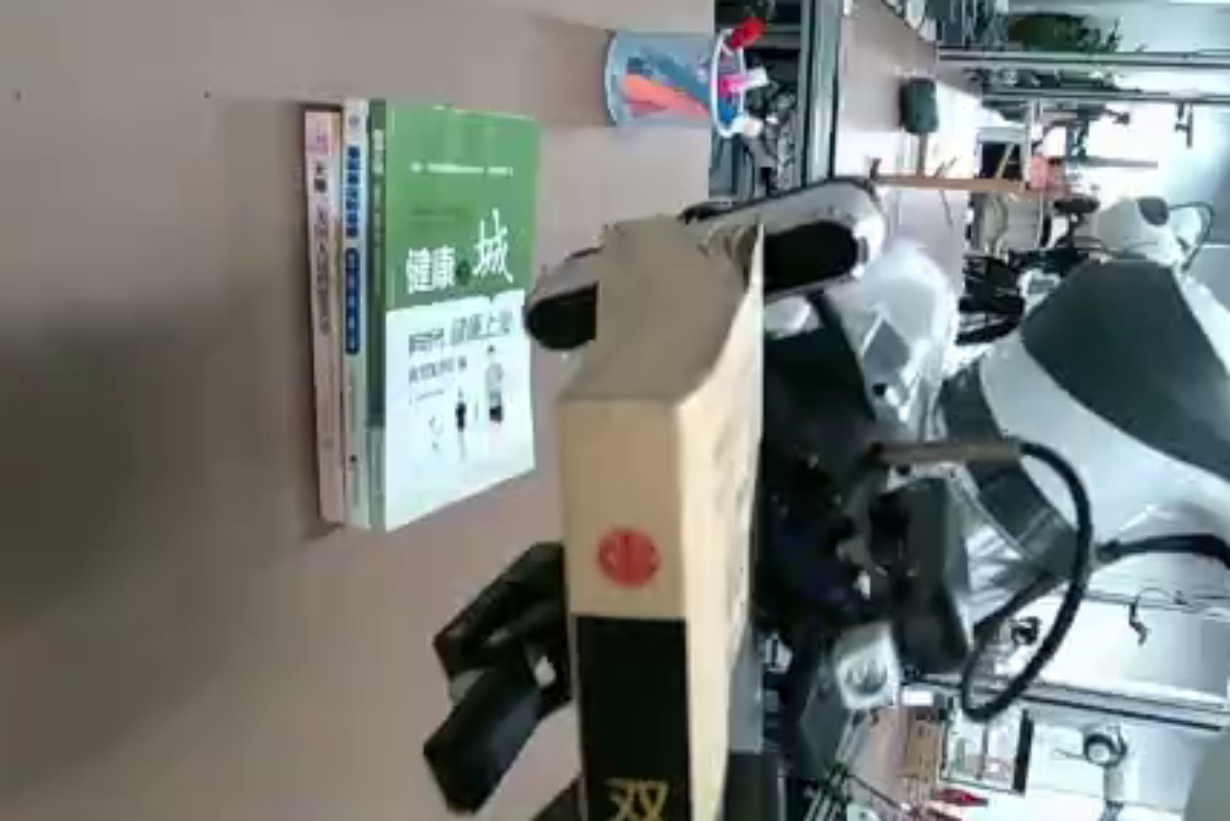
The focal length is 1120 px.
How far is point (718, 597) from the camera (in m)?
0.12
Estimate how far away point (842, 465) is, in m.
0.34
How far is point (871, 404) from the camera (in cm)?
34.9
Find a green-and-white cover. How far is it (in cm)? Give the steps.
Location: (459, 171)
Endpoints: (455, 110), (455, 499)
Apparent size = 499 - 110 = 389 px
Physical size ≈ 23.4 cm
Distance from the camera = focal length * physical size / apparent size = 1120 * 23.4 / 389 = 67.4 cm
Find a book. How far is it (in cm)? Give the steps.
Location: (318, 122)
Endpoints: (322, 110), (328, 519)
Apparent size = sqrt((328 - 322)^2 + (519 - 110)^2) = 409 px
Physical size ≈ 22.6 cm
Distance from the camera = focal length * physical size / apparent size = 1120 * 22.6 / 409 = 61.9 cm
